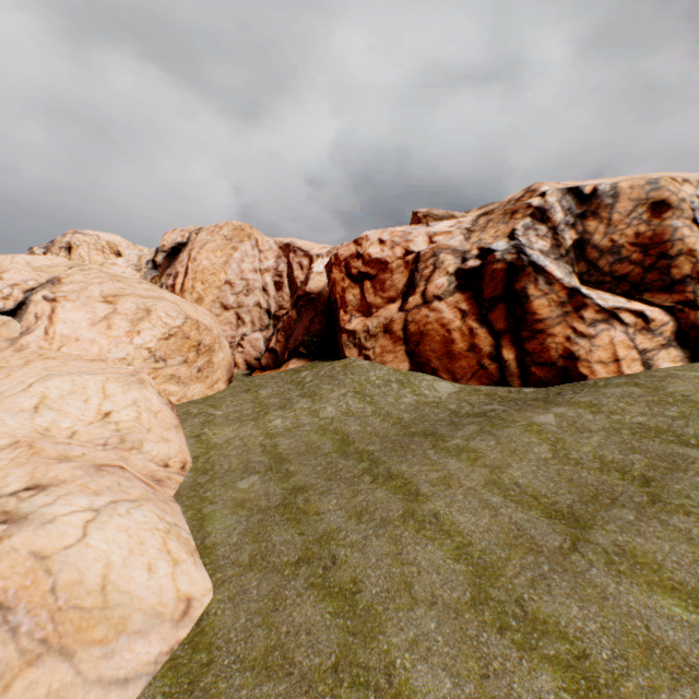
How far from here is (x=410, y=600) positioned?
751 centimetres

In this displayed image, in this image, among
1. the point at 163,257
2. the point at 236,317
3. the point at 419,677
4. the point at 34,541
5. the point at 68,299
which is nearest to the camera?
the point at 419,677

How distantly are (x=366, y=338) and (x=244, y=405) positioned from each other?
10210 millimetres

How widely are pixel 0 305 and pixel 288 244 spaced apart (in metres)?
41.0

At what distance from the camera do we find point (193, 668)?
6605 millimetres

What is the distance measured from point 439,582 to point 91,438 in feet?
41.9

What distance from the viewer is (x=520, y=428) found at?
14.3m

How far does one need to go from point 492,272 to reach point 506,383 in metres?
7.05

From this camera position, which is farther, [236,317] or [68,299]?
[236,317]

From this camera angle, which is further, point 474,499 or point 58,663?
point 474,499

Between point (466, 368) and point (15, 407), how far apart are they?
22.5 metres

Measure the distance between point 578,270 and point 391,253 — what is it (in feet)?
42.8

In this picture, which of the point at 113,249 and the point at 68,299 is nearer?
the point at 68,299

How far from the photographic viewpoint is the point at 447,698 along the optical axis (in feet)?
18.7

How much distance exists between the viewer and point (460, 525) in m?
9.62

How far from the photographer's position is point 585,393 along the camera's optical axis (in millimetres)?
16875

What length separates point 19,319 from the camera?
2497cm

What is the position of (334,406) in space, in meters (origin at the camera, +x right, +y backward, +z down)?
(-0.89, -21.14, 3.47)

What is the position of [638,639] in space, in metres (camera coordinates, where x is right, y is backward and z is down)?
(5.26, -6.37, 5.28)

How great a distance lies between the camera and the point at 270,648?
22.3 ft

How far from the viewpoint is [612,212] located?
21641 mm

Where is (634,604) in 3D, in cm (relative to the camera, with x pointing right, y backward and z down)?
(568, -697, 509)

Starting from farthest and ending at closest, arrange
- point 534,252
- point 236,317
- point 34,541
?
point 236,317 > point 534,252 > point 34,541
